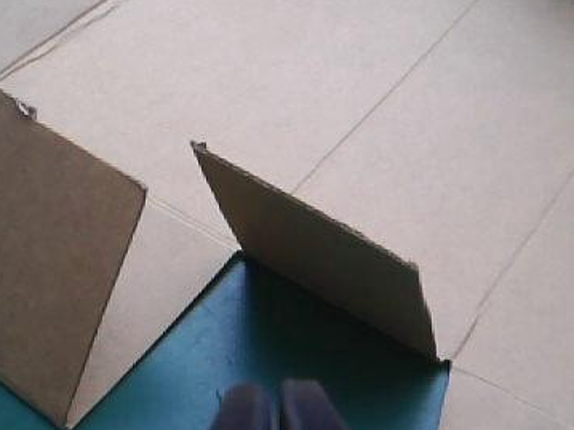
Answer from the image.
Operator: is the camera less than 200 mm away from point (438, 248)
(yes/no)
Robot: no
Operator: what is distance of point (470, 253) to the camera
I need it in mm. Number only.
Robot: 345
Operator: Is point (119, 408) further away from the camera than point (144, 170)? (yes/no)
Robot: no
Operator: Say the depth of point (256, 117). I need it in mm. Number only.
Robot: 406
Operator: Of point (315, 175) and point (173, 405), which one is farther from the camera?
Robot: point (315, 175)
Operator: Find the real distance, not the image one, between point (438, 248) and point (144, 170). I need it in mm. Number only.
Robot: 145
